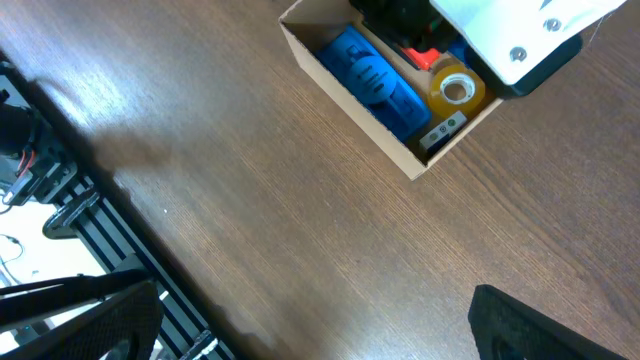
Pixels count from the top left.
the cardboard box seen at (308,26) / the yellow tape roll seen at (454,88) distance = 17.5 centimetres
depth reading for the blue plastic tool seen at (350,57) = 37.4 centimetres
